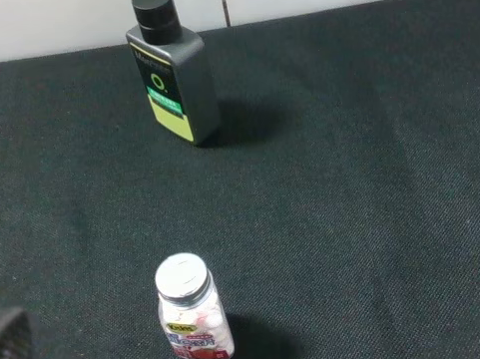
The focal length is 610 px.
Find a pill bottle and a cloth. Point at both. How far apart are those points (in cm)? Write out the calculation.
Pill bottle: pixel (194, 323), depth ≈ 36.5 cm
Cloth: pixel (376, 193), depth ≈ 48.5 cm
Gap across the image ≈ 15.5 cm
Depth gap = 48.5 - 36.5 = 12.0 cm
Total distance = sqrt(gap across the image^2 + depth gap^2) = sqrt(15.5^2 + 12.0^2) = 19.6 cm
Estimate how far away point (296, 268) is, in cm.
44.8
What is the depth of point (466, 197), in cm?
47.3
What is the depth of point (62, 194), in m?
0.525
